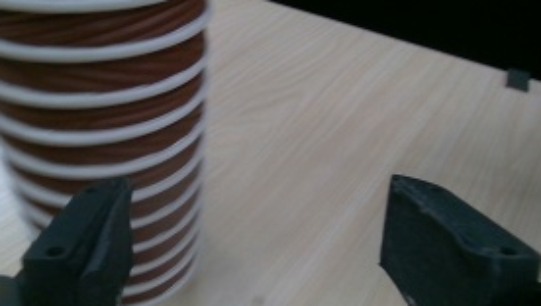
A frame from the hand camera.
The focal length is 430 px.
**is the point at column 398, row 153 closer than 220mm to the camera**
no

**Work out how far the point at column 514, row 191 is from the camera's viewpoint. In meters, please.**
0.316m

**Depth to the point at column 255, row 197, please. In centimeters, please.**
27.5cm

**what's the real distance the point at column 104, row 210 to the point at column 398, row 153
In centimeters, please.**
28.1cm

